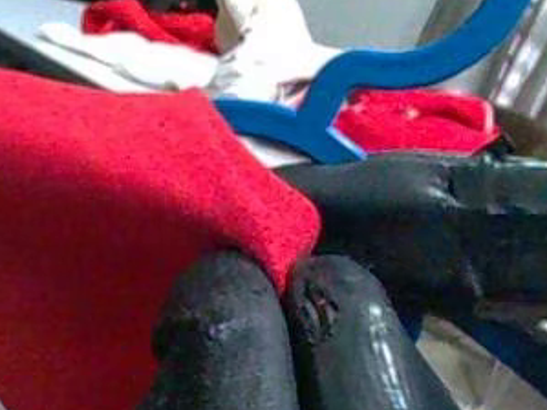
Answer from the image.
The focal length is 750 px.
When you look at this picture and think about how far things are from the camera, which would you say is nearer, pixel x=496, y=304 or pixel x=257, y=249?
pixel x=257, y=249
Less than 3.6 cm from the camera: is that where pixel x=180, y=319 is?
no
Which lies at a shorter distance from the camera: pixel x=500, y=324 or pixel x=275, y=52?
pixel x=500, y=324
